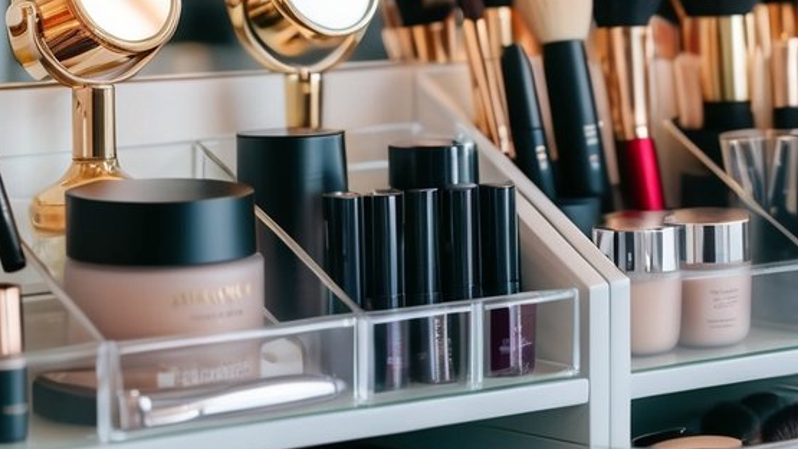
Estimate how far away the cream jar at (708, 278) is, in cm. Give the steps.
Endpoints: (706, 207), (713, 348)
Actual size: about 6.5 cm
Apparent size = sqrt((713 - 706)^2 + (348 - 207)^2) = 141 px
Focal length: about 2020 px
Depth = focal length * actual size / apparent size = 2020 * 6.5 / 141 = 93.1 cm
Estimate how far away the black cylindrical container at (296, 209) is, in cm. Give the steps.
Endpoints: (292, 131), (292, 320)
Actual size: about 8.1 cm
Apparent size = 320 - 131 = 189 px
Depth = focal length * actual size / apparent size = 2020 * 8.1 / 189 = 86.6 cm
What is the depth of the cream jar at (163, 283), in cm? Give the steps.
Endpoints: (163, 178), (163, 387)
Actual size: about 7.9 cm
Apparent size = 387 - 178 = 209 px
Depth = focal length * actual size / apparent size = 2020 * 7.9 / 209 = 76.4 cm
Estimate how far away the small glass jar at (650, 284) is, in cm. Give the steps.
Endpoints: (622, 212), (669, 352)
Actual size: about 6.6 cm
Apparent size = sqrt((669 - 622)^2 + (352 - 212)^2) = 148 px
Depth = focal length * actual size / apparent size = 2020 * 6.6 / 148 = 90.1 cm
